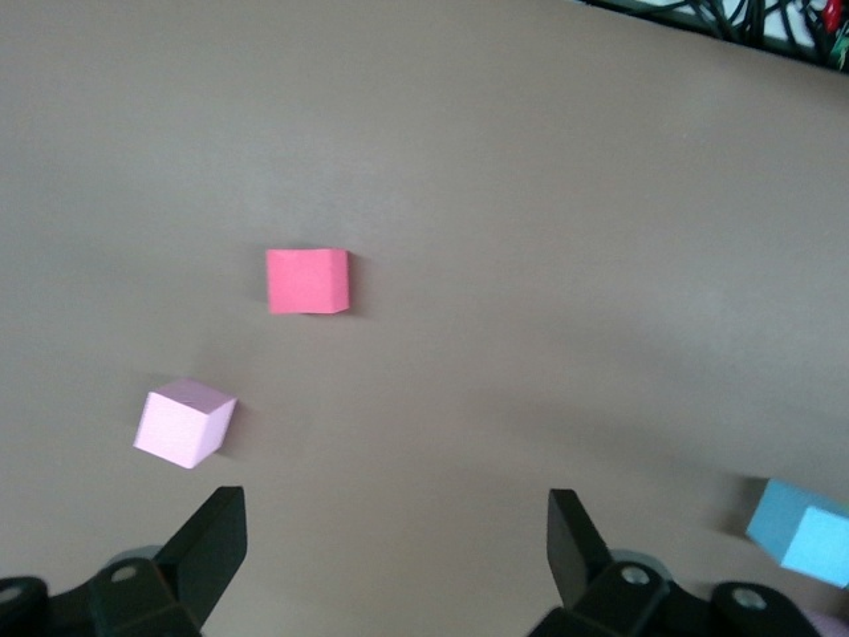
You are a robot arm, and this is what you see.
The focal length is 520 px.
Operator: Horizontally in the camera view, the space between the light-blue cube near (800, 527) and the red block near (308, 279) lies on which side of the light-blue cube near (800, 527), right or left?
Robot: left
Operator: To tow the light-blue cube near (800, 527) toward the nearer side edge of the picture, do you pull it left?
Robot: no
